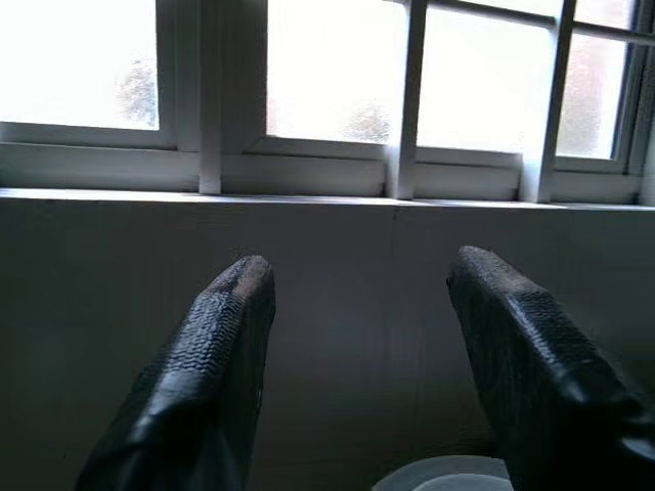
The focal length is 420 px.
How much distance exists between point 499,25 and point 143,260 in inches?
17.04

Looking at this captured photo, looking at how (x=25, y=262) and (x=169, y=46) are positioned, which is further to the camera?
(x=169, y=46)

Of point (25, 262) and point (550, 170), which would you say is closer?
point (25, 262)

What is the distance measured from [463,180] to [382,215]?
0.518 ft

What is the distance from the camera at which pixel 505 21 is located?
447 millimetres

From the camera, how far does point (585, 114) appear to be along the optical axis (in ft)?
1.709

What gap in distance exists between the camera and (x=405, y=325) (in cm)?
39.5

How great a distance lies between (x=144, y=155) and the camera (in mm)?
394

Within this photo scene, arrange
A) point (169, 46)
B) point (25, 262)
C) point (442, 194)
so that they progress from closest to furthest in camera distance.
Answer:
point (25, 262) < point (169, 46) < point (442, 194)

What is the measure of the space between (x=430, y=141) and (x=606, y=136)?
0.855ft

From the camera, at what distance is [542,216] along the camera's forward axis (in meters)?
0.414

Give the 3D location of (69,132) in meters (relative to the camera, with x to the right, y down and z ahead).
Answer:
(-0.234, -0.098, 0.376)

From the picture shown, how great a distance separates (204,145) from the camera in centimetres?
40.2

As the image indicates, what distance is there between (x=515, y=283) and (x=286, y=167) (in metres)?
0.360

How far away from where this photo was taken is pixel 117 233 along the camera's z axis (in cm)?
32.2

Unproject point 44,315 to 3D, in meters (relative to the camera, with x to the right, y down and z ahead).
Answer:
(-0.218, 0.058, 0.320)

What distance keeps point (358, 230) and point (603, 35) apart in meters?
0.378

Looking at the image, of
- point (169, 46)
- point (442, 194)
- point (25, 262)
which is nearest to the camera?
point (25, 262)

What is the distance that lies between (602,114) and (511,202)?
0.203 meters

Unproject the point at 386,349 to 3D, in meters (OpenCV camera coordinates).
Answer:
(0.056, 0.103, 0.395)

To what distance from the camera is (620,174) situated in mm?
536

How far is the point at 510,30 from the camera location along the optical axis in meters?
0.456
